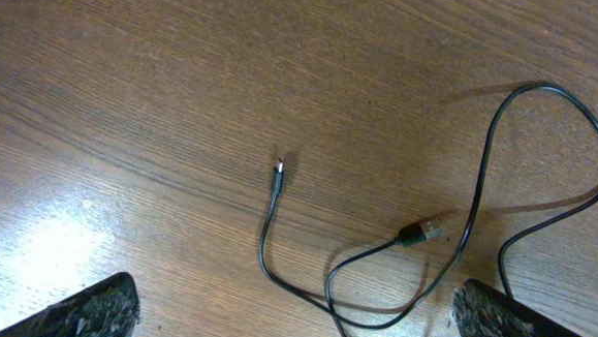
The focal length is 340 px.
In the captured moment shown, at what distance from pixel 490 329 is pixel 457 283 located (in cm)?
19.1

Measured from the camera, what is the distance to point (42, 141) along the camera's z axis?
23.9 centimetres

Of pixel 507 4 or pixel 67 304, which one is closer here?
pixel 67 304

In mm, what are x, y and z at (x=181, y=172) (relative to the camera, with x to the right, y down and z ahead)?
(-84, 3, 240)

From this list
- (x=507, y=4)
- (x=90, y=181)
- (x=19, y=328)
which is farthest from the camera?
(x=90, y=181)

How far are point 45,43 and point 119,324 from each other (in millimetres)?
222

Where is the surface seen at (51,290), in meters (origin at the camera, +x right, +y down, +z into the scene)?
(-0.197, 0.098, 0.266)

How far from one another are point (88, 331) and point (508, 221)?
258mm

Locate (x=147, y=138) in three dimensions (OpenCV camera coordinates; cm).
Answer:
(-10.6, -2.1, 23.5)

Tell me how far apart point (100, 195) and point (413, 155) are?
0.227m

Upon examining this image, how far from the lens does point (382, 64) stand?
21.8 centimetres

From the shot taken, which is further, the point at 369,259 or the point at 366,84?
the point at 369,259

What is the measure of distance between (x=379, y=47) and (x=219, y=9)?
105 millimetres

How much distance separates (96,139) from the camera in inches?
9.33

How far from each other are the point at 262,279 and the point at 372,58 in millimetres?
178

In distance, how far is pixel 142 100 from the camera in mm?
230

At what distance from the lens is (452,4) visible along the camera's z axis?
209 mm

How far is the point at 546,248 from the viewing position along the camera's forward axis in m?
0.241

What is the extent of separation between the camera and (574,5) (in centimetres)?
20.6

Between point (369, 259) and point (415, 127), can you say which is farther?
point (369, 259)

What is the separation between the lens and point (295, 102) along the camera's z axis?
0.741 ft

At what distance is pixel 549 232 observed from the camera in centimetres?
23.8

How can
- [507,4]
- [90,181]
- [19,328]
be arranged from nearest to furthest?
[19,328]
[507,4]
[90,181]
